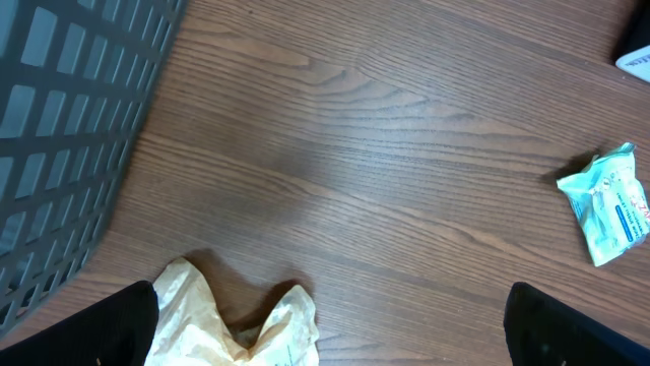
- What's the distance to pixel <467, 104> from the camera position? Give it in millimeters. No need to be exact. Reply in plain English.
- Somewhere near 354 millimetres.
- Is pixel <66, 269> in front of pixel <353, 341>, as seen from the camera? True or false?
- True.
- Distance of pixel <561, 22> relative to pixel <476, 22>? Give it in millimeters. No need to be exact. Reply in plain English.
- About 92 millimetres apart.
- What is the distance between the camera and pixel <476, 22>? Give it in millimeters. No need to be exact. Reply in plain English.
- The camera is 342 millimetres from pixel <476, 22>.
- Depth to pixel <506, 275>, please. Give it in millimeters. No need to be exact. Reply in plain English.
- Pixel <506, 275> sits about 385 millimetres away.
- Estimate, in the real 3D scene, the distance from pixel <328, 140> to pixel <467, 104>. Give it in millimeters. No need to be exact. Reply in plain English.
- Looks like 155 millimetres.
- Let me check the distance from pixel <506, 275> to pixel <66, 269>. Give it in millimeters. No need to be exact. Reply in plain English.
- It's about 450 millimetres.
